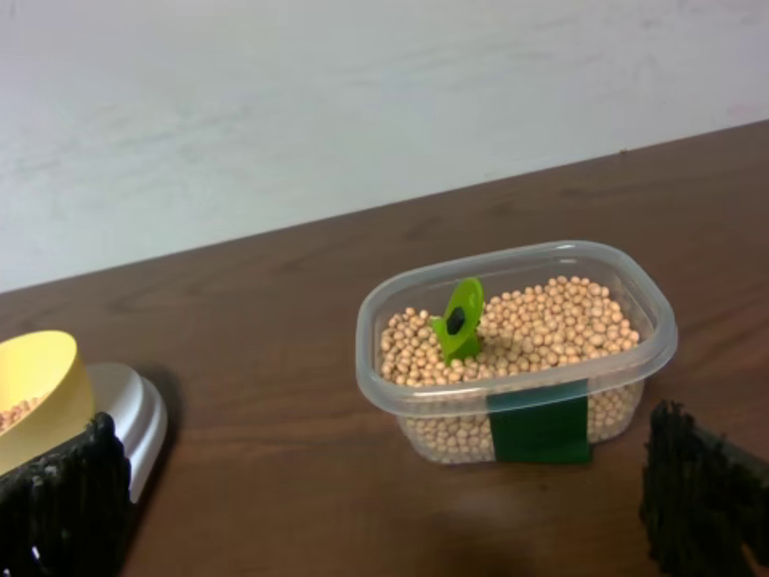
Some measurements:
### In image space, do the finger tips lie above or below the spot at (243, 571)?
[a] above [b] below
a

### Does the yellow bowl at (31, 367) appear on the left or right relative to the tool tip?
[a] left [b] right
a

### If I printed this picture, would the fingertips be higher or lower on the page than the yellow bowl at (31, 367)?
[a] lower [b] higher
a

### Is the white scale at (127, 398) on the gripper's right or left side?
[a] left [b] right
a

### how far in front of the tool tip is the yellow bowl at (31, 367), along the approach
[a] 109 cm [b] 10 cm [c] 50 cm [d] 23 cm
d

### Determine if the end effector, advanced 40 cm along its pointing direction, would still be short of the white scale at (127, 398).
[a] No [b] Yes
a

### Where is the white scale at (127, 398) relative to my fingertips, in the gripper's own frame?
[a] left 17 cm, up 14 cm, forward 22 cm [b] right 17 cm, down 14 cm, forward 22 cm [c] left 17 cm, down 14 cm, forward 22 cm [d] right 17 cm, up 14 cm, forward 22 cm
c

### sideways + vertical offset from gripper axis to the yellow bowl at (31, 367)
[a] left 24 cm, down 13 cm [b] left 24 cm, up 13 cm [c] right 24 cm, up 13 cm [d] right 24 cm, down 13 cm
a

